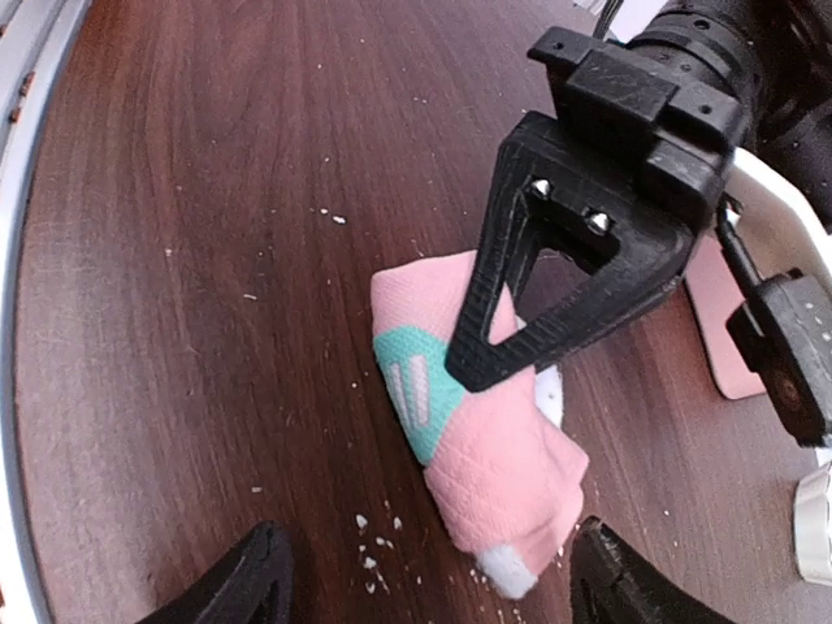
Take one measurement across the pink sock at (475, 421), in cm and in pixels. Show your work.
True size ≈ 4.0 cm
Edges: (414, 452), (533, 392)
Size in the image = sqrt((533 - 414)^2 + (452 - 392)^2) = 133 px
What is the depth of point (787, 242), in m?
0.101
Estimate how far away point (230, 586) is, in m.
0.062
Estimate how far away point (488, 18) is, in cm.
34.7
